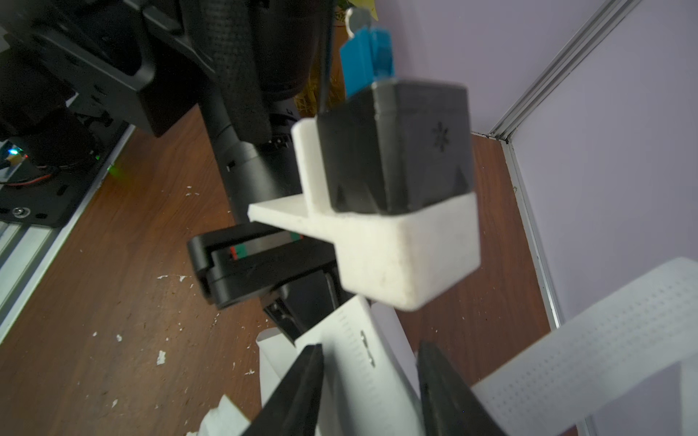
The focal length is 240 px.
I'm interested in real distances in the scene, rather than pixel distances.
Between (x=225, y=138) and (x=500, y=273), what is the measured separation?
48.2 centimetres

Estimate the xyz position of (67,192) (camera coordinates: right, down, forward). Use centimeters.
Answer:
(-37.8, -3.2, 32.0)

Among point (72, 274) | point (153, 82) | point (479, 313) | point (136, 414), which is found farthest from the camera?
point (479, 313)

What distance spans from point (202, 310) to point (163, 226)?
12.5cm

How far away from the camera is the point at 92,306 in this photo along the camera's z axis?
283mm

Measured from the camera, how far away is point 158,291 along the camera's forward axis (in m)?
0.30

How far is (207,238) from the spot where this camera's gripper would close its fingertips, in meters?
0.08

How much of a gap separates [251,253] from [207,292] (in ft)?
0.09

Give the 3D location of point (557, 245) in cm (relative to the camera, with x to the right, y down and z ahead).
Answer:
(37.6, 4.6, 45.7)

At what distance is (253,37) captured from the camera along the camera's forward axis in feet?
0.30

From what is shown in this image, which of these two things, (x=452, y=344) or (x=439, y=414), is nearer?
(x=439, y=414)

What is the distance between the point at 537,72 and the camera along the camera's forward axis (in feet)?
1.66

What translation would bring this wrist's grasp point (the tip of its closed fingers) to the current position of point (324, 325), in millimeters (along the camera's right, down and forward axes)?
(-18, -10, 6)

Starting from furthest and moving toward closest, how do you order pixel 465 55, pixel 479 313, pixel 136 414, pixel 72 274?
pixel 465 55 > pixel 479 313 > pixel 72 274 > pixel 136 414

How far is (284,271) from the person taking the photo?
0.11 meters

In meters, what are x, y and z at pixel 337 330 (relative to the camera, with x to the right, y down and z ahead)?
(-0.007, 0.041, 0.095)

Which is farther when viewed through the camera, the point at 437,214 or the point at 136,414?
the point at 136,414

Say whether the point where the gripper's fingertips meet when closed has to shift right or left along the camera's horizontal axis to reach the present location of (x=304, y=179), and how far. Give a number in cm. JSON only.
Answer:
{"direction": "left", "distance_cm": 2.0}

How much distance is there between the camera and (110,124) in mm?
379

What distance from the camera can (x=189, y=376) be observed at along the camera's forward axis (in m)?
0.28

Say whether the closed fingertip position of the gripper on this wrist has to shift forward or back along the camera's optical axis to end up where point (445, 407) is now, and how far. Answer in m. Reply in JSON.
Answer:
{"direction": "back", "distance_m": 0.028}

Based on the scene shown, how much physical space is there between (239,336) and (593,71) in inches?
27.76

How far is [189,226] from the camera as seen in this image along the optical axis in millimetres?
345

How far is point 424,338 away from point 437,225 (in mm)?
355

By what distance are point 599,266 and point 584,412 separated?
432 mm

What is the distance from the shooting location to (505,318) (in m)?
0.41
